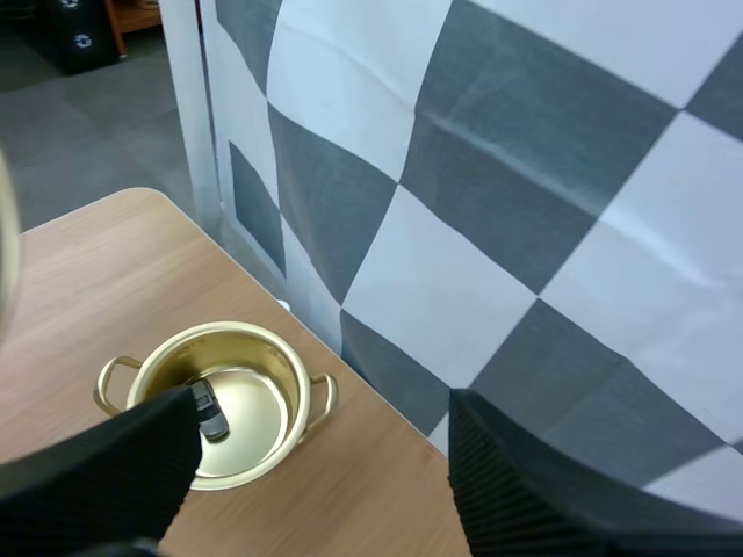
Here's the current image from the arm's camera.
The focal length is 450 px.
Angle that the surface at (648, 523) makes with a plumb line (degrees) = 27
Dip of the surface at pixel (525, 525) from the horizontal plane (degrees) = 87
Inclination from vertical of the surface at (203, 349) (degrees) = 7
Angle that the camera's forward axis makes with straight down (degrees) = 39
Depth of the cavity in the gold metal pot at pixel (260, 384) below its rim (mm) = 65
